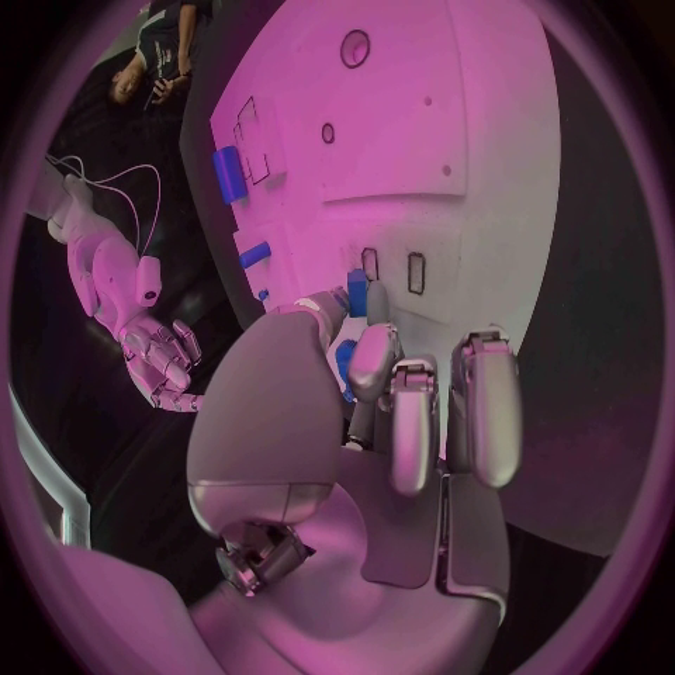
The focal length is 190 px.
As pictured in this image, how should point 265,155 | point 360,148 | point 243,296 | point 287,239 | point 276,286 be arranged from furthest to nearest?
point 243,296 → point 276,286 → point 287,239 → point 265,155 → point 360,148

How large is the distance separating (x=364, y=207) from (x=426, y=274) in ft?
0.197

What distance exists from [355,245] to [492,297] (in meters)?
0.109

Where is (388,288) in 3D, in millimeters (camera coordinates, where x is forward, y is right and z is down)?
(152, 39, -32)

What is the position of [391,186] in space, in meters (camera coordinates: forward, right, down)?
(0.104, 0.032, -0.077)

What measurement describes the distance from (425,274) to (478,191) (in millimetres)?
57

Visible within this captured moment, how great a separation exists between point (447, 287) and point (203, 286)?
1.352m

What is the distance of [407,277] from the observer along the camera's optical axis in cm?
13.5

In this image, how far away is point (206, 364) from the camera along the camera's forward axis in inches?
40.37

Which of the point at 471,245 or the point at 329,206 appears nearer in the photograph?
the point at 471,245

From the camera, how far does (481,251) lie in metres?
0.091

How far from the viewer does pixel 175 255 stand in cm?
81.2

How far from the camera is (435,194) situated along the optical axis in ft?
0.308

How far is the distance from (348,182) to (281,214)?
10.5cm

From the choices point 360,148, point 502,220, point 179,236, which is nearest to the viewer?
point 502,220

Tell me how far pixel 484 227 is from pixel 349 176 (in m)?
0.093

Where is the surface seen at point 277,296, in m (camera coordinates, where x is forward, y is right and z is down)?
(0.288, -0.098, -0.053)

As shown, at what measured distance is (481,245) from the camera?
89 mm

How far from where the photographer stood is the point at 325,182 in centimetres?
13.5

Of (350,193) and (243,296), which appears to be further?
(243,296)

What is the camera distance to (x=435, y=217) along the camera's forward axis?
10.1cm

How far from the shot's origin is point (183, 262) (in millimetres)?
871

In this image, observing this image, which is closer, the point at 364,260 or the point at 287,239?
the point at 364,260
